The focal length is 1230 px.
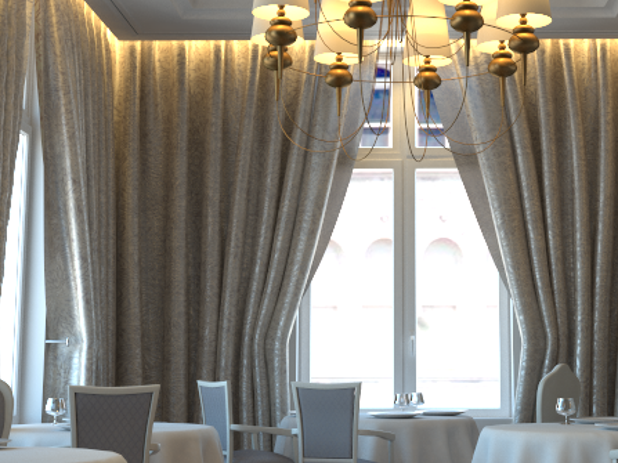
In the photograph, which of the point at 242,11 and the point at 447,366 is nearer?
the point at 242,11

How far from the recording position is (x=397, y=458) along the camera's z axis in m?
8.75

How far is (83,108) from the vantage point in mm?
9608

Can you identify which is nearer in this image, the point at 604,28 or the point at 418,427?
the point at 418,427

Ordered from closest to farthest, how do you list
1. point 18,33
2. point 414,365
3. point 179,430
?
1. point 179,430
2. point 18,33
3. point 414,365

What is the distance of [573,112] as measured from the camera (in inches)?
414

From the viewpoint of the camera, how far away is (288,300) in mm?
10374

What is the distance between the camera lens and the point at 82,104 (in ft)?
31.5

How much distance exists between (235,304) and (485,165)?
245cm

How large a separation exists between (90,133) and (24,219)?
2.82ft

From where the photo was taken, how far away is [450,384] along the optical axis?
675 inches

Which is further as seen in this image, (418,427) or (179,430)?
(418,427)

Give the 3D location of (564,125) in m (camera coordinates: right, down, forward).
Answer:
(2.26, -0.94, 10.68)

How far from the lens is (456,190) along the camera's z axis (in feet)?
57.2

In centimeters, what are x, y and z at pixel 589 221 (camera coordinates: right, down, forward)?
(240, -8, 1039)

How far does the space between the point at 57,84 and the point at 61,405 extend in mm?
2465

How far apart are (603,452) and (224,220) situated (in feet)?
16.0

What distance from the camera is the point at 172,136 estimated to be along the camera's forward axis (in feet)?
35.3

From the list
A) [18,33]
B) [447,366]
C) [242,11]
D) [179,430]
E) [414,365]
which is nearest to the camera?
[179,430]

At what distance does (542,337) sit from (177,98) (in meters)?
3.77

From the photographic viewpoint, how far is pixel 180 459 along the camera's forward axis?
7.33 m

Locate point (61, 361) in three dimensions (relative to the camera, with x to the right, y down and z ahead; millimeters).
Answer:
(-1884, 988, 9555)

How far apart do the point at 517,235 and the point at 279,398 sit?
242cm
